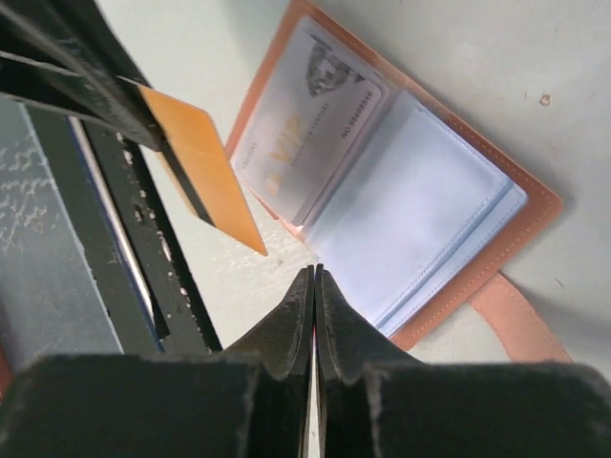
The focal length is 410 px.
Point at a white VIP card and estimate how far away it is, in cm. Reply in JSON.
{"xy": [319, 100], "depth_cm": 20.6}
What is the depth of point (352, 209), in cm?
21.4
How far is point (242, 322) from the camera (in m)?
0.285
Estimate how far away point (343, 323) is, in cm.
9.3
